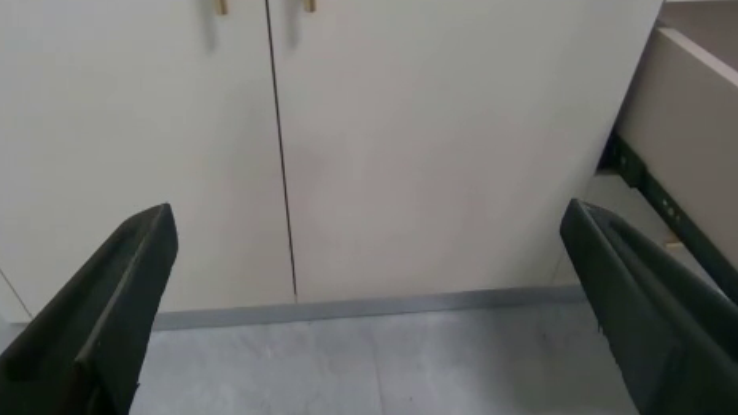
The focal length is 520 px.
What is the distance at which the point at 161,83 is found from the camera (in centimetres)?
55.3

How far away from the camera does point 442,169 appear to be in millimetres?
687

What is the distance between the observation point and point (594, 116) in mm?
666

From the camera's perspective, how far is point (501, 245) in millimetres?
802

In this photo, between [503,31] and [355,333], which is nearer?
[503,31]

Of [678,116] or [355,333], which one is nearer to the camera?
[678,116]

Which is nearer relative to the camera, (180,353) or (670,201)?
(670,201)

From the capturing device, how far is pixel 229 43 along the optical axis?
21.17 inches

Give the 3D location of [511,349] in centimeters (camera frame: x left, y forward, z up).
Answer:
(-24.9, 91.0, -24.8)

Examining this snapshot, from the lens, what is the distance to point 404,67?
0.585 metres

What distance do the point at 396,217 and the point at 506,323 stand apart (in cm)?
36.0

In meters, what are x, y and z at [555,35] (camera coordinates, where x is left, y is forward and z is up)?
(-0.202, 0.588, 0.186)

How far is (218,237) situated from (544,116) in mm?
454

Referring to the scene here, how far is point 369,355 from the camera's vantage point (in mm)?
893

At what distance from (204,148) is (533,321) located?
66.2 cm

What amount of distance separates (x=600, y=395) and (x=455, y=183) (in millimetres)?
456

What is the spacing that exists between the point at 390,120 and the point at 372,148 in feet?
0.146

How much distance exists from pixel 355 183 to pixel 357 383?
0.367 m

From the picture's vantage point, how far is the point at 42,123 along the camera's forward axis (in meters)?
0.558

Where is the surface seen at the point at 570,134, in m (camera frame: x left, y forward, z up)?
(-0.254, 0.679, 0.092)

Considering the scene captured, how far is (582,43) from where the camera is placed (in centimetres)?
59.9
